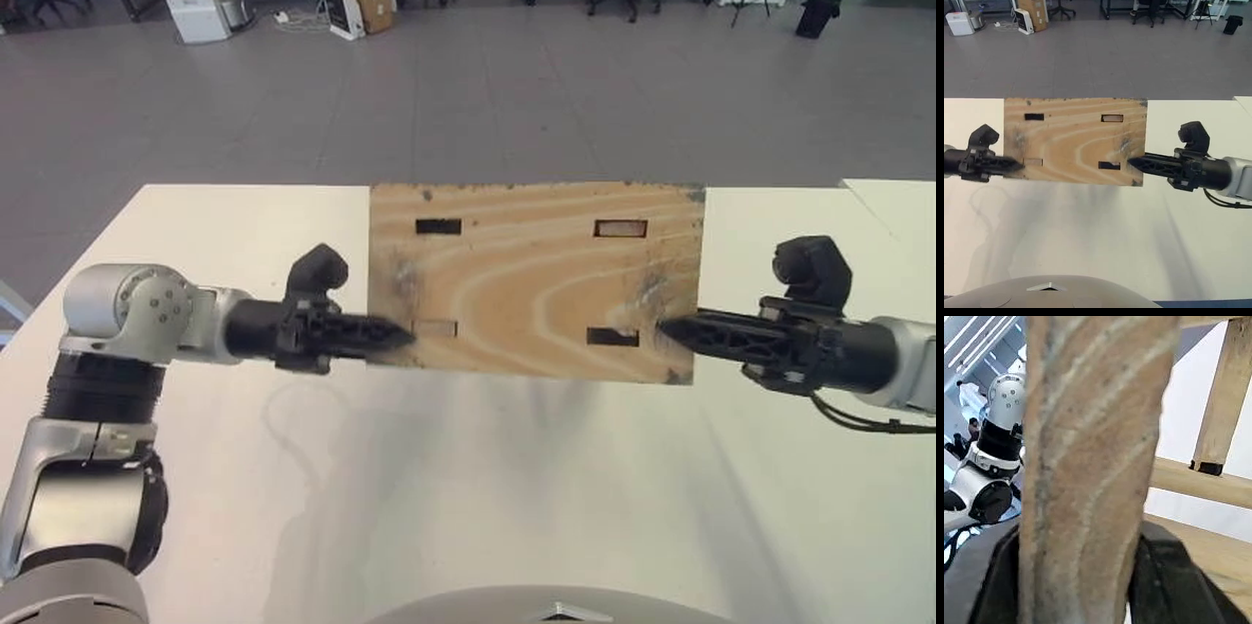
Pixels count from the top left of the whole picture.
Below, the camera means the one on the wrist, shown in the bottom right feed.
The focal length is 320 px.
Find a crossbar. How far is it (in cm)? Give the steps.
Location: (1233, 488)
Edge pixels: (1233, 504), (1239, 477)
Size in pixels = √((1239 − 1233)² + (504 − 477)²) = 28 px
Physical size ≈ 2.1 cm
Depth = focal length × physical size / size in pixels = 320 × 2.1 / 28 = 24.0 cm
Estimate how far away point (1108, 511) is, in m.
0.07
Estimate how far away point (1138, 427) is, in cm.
6.8
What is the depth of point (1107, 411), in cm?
6.7
